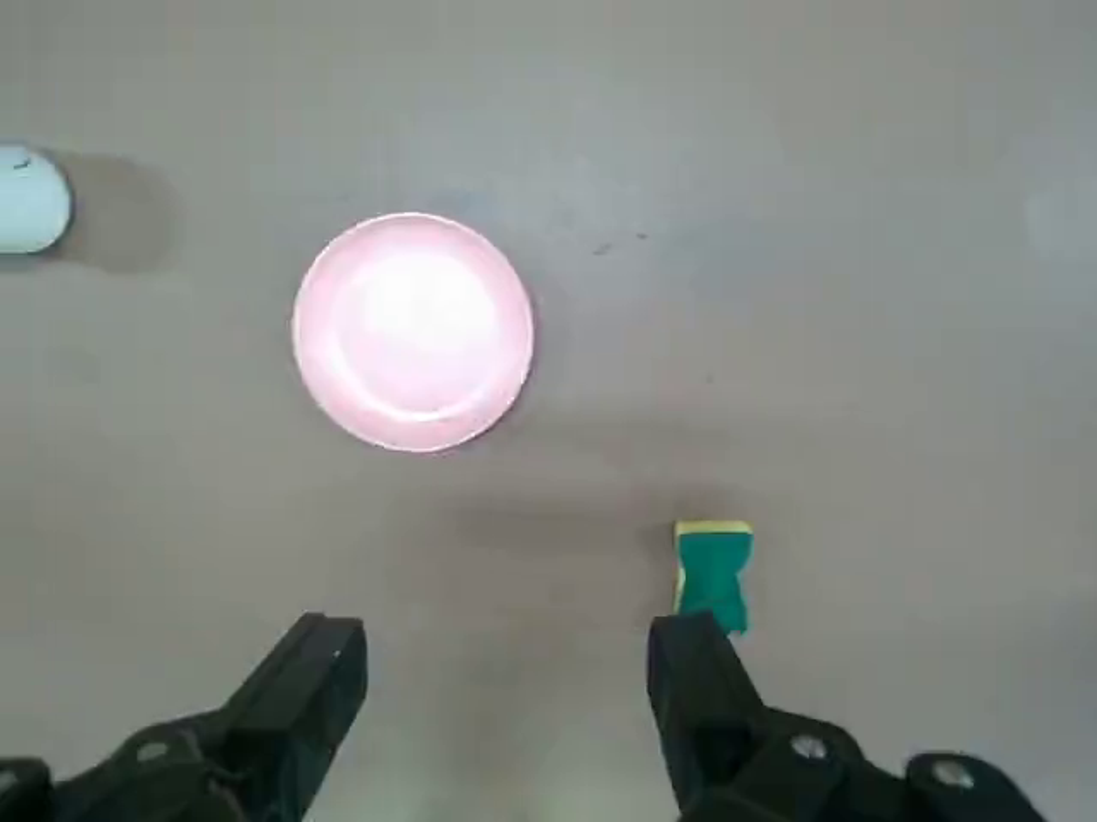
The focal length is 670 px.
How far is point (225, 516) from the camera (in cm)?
60.3
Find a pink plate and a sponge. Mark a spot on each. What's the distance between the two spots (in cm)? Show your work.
Pink plate: at (413, 317), depth ≈ 57.0 cm
Sponge: at (713, 547), depth ≈ 57.2 cm
Difference across the image ≈ 32.6 cm
Depth difference = 57.2 - 57.0 = 0.2 cm
Distance = sqrt(difference across the image^2 + depth difference^2) = sqrt(32.6^2 + 0.2^2) = 32.6 cm
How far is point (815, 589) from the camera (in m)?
0.628
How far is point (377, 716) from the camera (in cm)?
64.4
